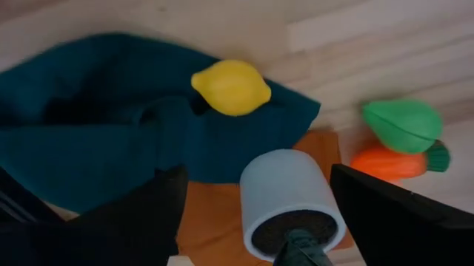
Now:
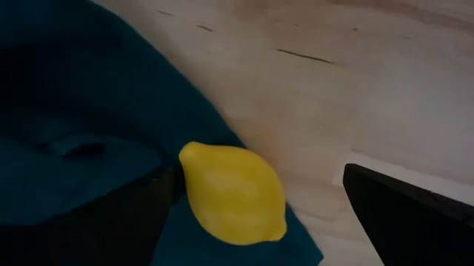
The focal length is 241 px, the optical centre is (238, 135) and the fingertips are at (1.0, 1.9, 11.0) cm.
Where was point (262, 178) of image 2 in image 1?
[242, 70]
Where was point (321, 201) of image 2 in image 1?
[293, 67]
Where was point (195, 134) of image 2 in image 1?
[193, 70]
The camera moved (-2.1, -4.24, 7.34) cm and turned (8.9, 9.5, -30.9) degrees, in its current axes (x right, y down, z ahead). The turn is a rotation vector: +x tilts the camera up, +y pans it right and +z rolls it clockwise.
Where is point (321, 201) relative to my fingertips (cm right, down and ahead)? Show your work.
In image 1: (293, 67)
Lens distortion: small
With the camera's turn undone = (293, 67) rotated by (-8.9, -9.5, 30.9) degrees = (269, 131)
Parallax in y = 131 − 201 = -70 px
Pixels from centre = 131 − 135 = -4 px
Depth = (focal length × move down − pixels from centre × move ahead) ÷ parallax = (241 × (-4.24) − (-4) × 7.34) ÷ (-70) = (-1021.84 − (-29.36)) ÷ (-70) = -992.48 ÷ (-70) = 14.2 cm
Right of the camera = (x − centre x) × depth ÷ focal length = (321 − 238) × 14.2 ÷ 241 = 4.9 cm
Down from the camera = (y − centre y) × depth ÷ focal length = (201 − 135) × 14.2 ÷ 241 = 3.9 cm
Offset = (right, down, depth) − fingertips = (4.9, 3.9, 14.2) − (1.0, 1.9, 11.0) = (3.9, 2.0, 3.2) cm
If I closed now, would that point be between the fingertips? no
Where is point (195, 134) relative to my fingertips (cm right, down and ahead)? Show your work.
In image 1: (193, 70)
Lens distortion: small
With the camera's turn undone = (193, 70) rotated by (-8.9, -9.5, 30.9) degrees = (185, 82)
Parallax in y = 82 − 134 = -52 px
Pixels from centre = 82 − 135 = -53 px
Depth = (focal length × move down − pixels from centre × move ahead) ÷ parallax = (241 × (-4.24) − (-53) × 7.34) ÷ (-52) = (-1021.84 − (-389.02)) ÷ (-52) = -632.82 ÷ (-52) = 12.2 cm
Right of the camera = (x − centre x) × depth ÷ focal length = (195 − 238) × 12.2 ÷ 241 = -2.2 cm
Down from the camera = (y − centre y) × depth ÷ focal length = (134 − 135) × 12.2 ÷ 241 = -0.1 cm
Offset = (right, down, depth) − fingertips = (-2.2, -0.1, 12.2) − (1.0, 1.9, 11.0) = (-3.2, -2.0, 1.2) cm
If I closed now, would that point be between the fingertips? no
